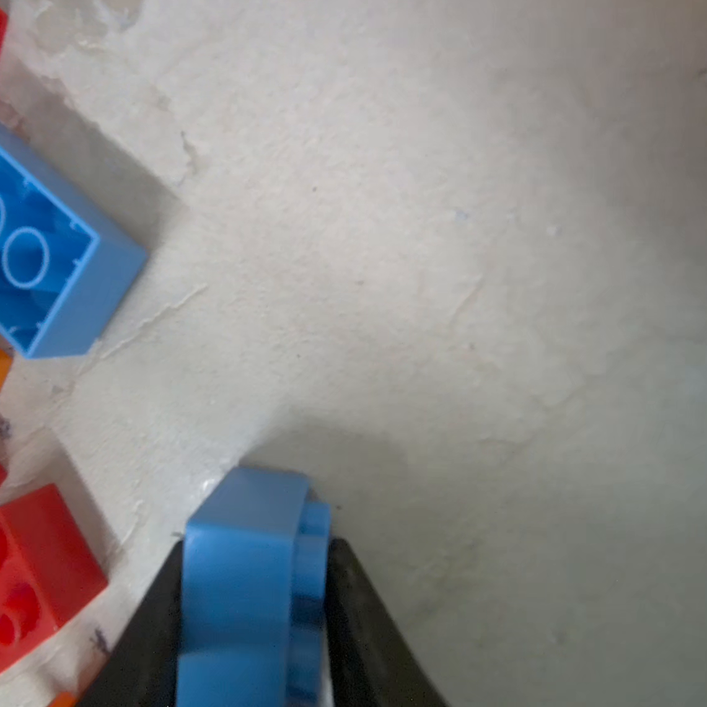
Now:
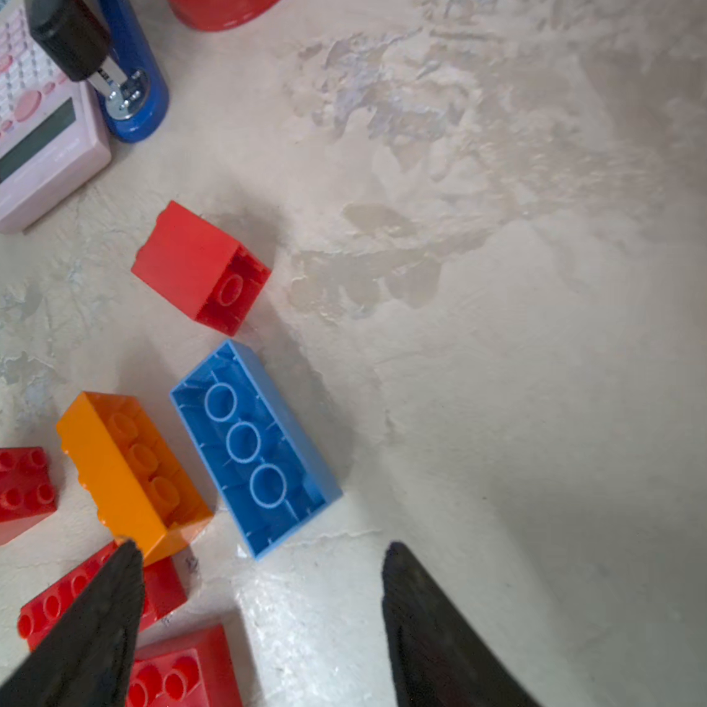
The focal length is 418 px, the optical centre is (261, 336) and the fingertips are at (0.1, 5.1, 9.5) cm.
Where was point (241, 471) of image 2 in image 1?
out of view
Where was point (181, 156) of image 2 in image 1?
out of view
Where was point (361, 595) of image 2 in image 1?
[201, 373]
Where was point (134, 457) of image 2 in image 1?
out of view
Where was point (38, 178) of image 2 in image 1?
out of view
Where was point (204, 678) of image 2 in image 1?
[20, 544]
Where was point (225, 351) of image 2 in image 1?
out of view
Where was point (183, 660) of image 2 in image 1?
out of view
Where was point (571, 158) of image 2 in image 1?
out of view
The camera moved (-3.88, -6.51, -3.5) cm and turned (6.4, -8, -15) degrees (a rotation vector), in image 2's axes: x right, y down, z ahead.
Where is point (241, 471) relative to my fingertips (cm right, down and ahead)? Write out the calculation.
Match in image 1: out of view, so can't triangulate
Depth by eye ≈ 15.3 cm
Right of the camera ≈ -0.7 cm
Down from the camera ≈ 4.6 cm
From the fingertips = (right, down, depth) - fingertips = (-0.7, 4.6, 15.3) - (0.1, 5.1, 9.5) = (-0.8, -0.5, 5.8) cm
Between the fingers? no
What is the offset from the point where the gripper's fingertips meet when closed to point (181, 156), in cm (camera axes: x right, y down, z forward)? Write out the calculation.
Match in image 1: out of view, so can't triangulate
Depth by eye ≈ 21.3 cm
Right of the camera ≈ -4.1 cm
Down from the camera ≈ -8.6 cm
From the fingertips = (right, down, depth) - fingertips = (-4.1, -8.6, 21.3) - (0.1, 5.1, 9.5) = (-4.2, -13.7, 11.8) cm
Between the fingers? no
